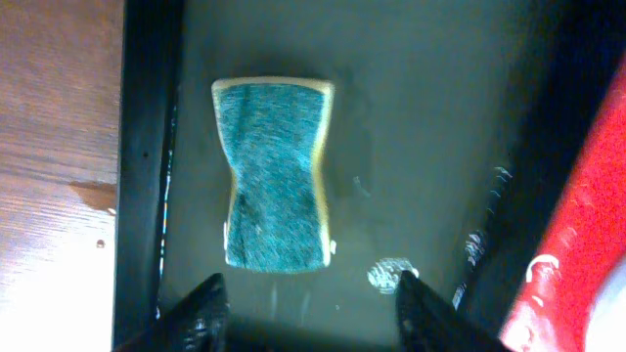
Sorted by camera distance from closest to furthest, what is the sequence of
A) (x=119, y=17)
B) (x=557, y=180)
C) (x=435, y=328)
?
(x=435, y=328) < (x=557, y=180) < (x=119, y=17)

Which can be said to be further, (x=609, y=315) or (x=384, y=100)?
(x=609, y=315)

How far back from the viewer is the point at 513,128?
0.161 meters

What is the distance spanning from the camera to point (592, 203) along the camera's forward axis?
172 mm

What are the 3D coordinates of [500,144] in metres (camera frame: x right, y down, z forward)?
(0.097, -0.017, 0.164)

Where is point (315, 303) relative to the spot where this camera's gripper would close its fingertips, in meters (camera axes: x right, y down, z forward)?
(0.001, 0.044, 0.099)

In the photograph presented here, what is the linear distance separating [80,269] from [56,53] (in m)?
0.128

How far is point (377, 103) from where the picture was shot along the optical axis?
16.1 centimetres

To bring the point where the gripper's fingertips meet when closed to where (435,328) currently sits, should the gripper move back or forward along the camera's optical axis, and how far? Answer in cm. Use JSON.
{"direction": "back", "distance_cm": 2.9}

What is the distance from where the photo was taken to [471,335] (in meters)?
0.060

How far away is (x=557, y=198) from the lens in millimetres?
133

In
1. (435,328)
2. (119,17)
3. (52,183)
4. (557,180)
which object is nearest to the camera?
(435,328)

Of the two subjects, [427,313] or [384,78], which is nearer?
[427,313]

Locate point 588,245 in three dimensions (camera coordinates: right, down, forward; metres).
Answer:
(0.156, 0.039, 0.179)

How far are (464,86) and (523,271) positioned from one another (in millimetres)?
92

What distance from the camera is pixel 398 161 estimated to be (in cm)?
16.9

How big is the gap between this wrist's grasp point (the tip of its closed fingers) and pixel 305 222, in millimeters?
59

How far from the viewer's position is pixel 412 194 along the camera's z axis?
0.173m

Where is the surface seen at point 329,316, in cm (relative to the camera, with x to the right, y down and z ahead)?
(0.9, 8.6, 19.6)

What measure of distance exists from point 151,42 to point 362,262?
0.504 ft

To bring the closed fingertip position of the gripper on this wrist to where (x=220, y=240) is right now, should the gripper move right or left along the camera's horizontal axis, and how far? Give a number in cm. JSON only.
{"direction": "left", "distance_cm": 5.4}

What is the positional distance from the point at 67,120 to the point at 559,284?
0.297m

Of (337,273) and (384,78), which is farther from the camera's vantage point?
(337,273)

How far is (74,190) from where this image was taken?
0.603 ft

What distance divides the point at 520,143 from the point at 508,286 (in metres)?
0.071

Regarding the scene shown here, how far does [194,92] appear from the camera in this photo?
6.36 inches

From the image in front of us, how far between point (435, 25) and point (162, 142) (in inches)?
5.72
